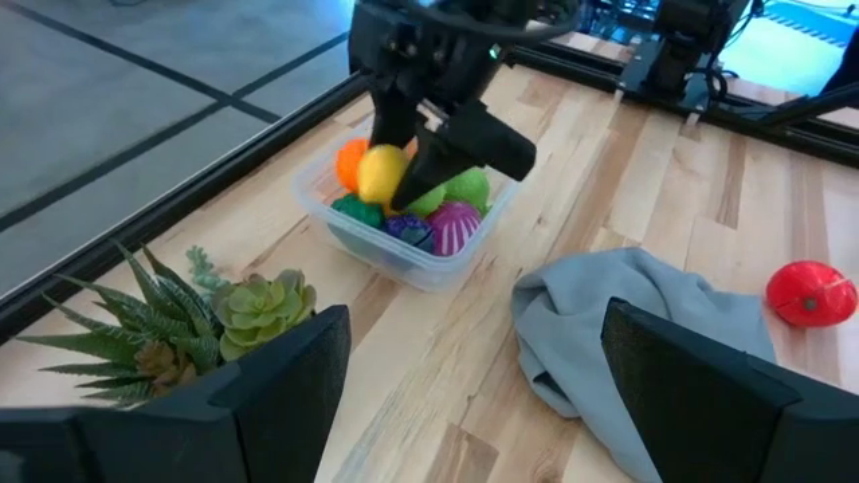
To set a sponge in the same half of the image as the red toy apple, should the robot put it in the left or right half? Right.
One person says the yellow lemon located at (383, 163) is left of the red toy apple in the camera view; another says right. Which word did the correct person use: left or right? Left.
If you scatter-plot the objects' pixel coordinates on matplotlib's default y-up axes without inverting them, which of the red toy apple or the yellow lemon is plotted lower? The yellow lemon.
If I crop the image to keep only what lies right of the gripper, will the yellow lemon still be in the crop? No.
The grey cloth located at (561, 294) would linger in the frame longest under a pan in which direction, right or left? Right.
